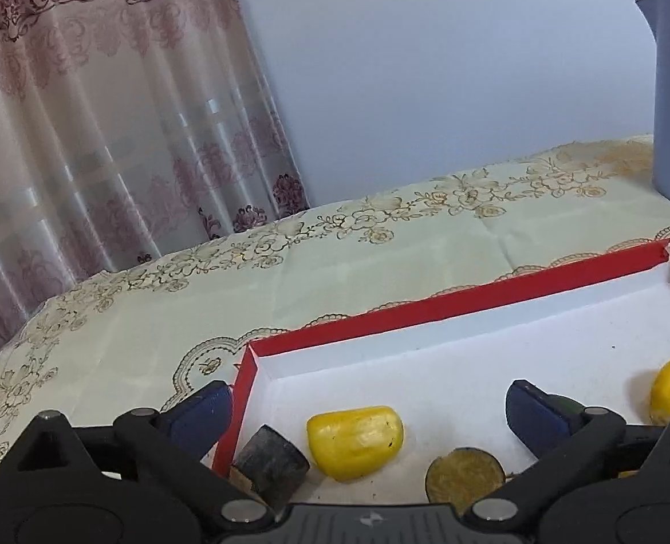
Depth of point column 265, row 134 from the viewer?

Approximately 48.2 in.

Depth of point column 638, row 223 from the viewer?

Approximately 12.7 in.

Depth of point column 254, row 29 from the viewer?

Approximately 42.4 in.

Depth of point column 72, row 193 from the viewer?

Approximately 30.8 in.

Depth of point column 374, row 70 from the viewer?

Approximately 40.4 in.

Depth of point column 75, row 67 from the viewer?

Approximately 27.2 in.

